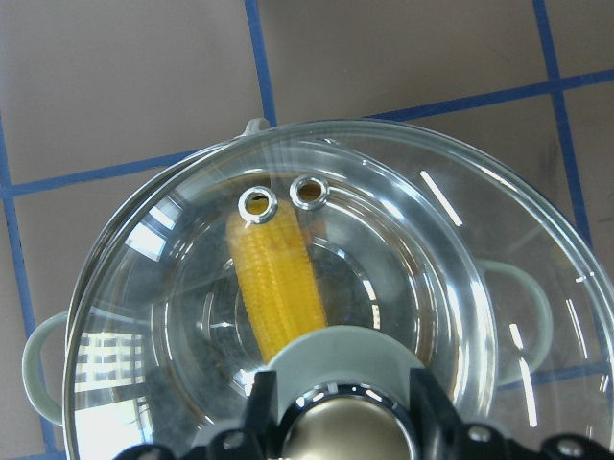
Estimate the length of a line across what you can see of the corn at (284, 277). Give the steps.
Actual size: about 4.5 cm
Endpoints: (241, 290), (312, 270)
Size in pixels = sqrt((312 - 241)^2 + (290 - 270)^2) = 74 px
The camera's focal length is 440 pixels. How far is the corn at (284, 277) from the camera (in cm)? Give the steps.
Depth = focal length * actual size / size in pixels = 440 * 4.5 / 74 = 26.8 cm
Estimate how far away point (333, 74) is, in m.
0.381
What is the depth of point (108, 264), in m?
0.211
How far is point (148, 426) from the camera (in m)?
0.224
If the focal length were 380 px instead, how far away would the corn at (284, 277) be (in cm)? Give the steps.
Depth = focal length * actual size / size in pixels = 380 * 4.5 / 74 = 23.1 cm
